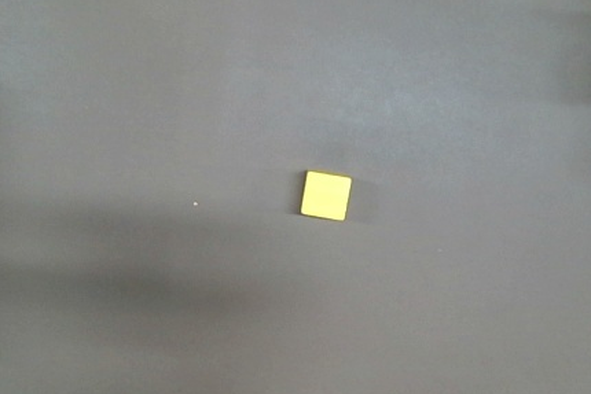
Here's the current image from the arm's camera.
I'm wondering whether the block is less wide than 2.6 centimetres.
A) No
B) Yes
A
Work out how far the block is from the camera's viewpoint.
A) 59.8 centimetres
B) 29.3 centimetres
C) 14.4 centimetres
A
